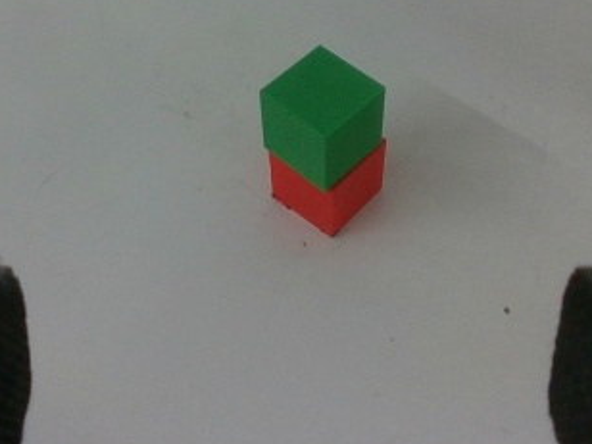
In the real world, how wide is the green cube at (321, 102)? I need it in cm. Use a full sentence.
A grasp on the green cube at (321, 102) requires a jaw opening of about 6.9 cm.
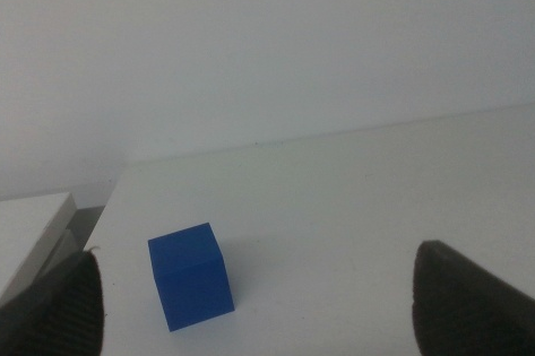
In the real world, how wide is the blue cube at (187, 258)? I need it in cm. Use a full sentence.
A grasp on the blue cube at (187, 258) requires a jaw opening of about 4.9 cm.
